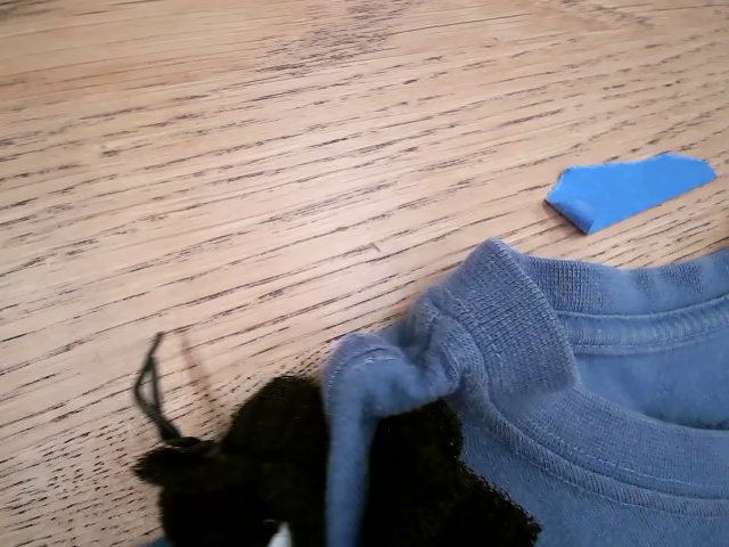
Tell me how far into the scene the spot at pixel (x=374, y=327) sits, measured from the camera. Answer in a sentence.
The depth at the spot at pixel (x=374, y=327) is 90mm.
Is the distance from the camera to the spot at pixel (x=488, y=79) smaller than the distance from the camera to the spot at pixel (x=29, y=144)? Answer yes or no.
no
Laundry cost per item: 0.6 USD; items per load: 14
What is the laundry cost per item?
The laundry cost is 0.6 USD per item.
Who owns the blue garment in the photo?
The photo can't tell us who owns the blue garment.
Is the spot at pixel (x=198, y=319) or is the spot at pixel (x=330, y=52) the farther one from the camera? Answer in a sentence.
Between the spot at pixel (x=330, y=52) and the spot at pixel (x=198, y=319), the one that lies farther from the camera is the spot at pixel (x=330, y=52).
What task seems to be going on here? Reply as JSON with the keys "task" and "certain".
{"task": "handling or tidying fabric items on a wooden surface", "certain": false}
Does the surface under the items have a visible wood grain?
Yes, it does.
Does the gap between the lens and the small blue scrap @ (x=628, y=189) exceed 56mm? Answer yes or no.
yes
